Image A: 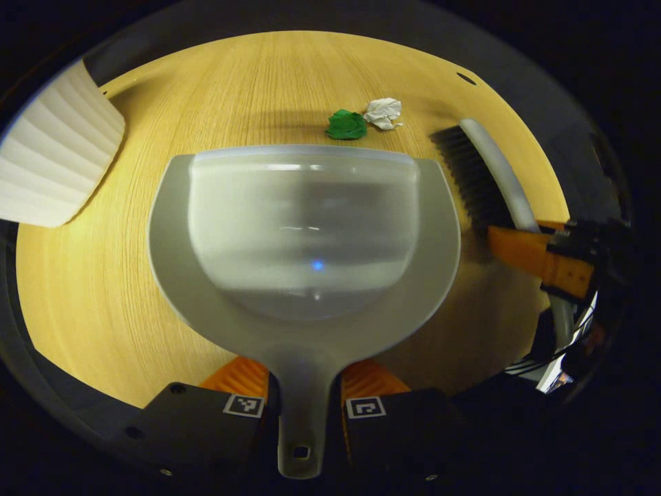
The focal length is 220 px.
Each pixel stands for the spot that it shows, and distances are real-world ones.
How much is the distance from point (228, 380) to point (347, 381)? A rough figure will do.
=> 6 cm
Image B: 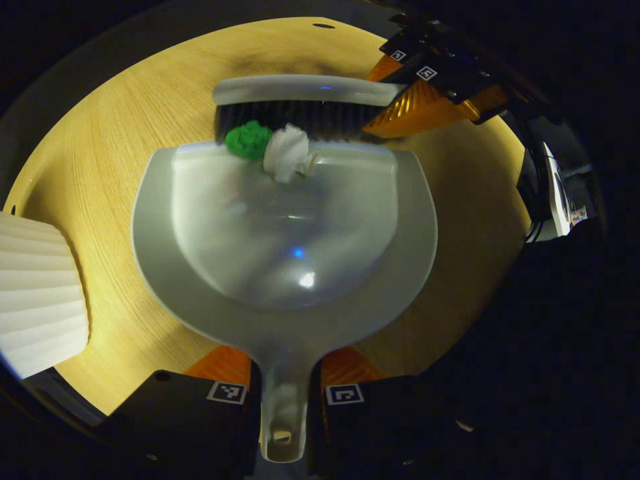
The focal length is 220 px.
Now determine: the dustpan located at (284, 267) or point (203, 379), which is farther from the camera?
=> The dustpan located at (284, 267)
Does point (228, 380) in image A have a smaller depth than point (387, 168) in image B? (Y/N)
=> Y
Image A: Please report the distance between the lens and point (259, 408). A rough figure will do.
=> 6 cm
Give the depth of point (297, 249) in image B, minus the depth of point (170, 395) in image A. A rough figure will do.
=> 10 cm
